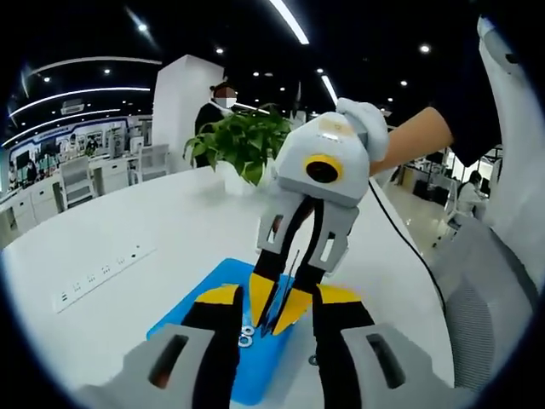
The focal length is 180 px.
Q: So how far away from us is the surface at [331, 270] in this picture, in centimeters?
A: 13.7 centimeters.
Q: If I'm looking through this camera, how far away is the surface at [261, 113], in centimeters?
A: 59.7 centimeters.
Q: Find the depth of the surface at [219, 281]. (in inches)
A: 8.7 inches.
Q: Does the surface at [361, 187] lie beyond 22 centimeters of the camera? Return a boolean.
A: False
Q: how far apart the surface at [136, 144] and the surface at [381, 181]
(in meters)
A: 3.652 meters.
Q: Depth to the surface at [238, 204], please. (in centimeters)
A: 58.6 centimeters.
